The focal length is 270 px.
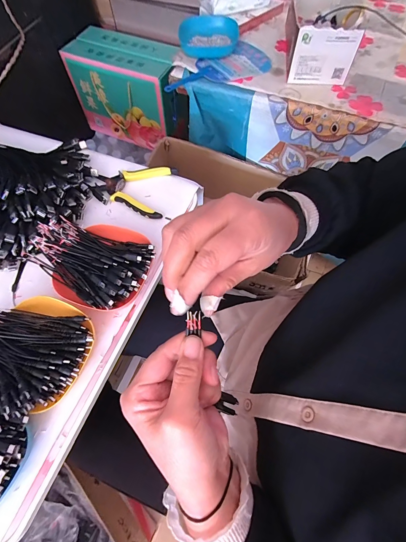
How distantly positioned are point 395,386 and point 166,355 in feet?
0.538

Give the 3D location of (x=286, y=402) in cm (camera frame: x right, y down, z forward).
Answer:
(7.7, 12.1, 24.2)

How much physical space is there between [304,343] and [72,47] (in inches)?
39.45

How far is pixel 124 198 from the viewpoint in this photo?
496mm

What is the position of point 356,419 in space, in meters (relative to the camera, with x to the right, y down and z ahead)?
(0.113, 0.110, 0.192)

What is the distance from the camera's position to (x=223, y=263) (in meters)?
0.184

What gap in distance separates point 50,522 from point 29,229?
0.545 meters

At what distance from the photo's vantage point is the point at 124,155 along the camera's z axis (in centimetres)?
98.3

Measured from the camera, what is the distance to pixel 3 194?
1.509ft

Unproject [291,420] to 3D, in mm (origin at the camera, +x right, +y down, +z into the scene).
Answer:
(77, 131, 229)

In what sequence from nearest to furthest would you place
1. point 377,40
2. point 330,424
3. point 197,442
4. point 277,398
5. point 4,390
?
point 197,442 → point 330,424 → point 277,398 → point 4,390 → point 377,40

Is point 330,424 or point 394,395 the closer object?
point 394,395

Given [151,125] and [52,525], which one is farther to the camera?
[151,125]

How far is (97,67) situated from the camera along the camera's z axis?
2.626ft

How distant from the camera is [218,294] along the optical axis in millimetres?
207

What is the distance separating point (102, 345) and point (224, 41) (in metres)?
0.737

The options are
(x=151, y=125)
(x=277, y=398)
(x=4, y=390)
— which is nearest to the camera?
(x=277, y=398)

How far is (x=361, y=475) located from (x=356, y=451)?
0.047 feet

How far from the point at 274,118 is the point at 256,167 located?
134mm

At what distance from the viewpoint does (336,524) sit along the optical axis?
6.88 inches

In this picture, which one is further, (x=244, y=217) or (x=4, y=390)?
(x=4, y=390)

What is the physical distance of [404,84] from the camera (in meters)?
0.606

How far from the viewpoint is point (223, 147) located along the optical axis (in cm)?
77.5
